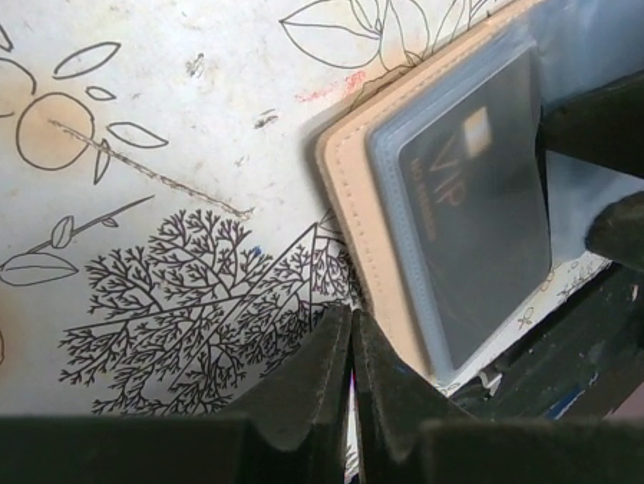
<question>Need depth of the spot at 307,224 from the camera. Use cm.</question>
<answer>13.2 centimeters</answer>
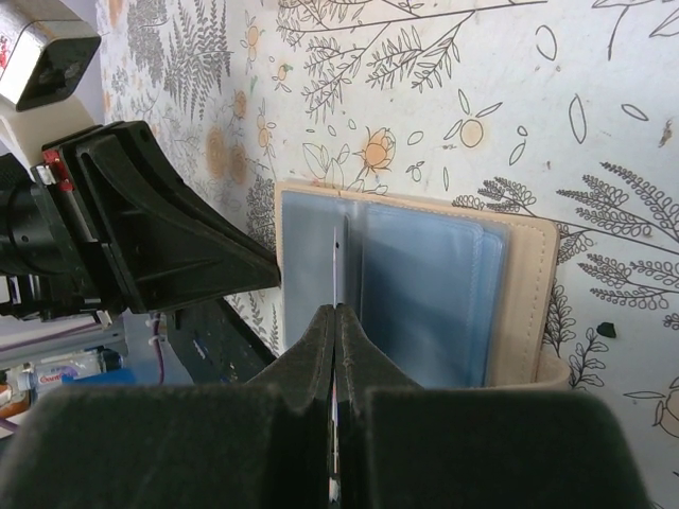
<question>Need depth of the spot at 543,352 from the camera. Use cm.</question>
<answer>13.2 centimeters</answer>
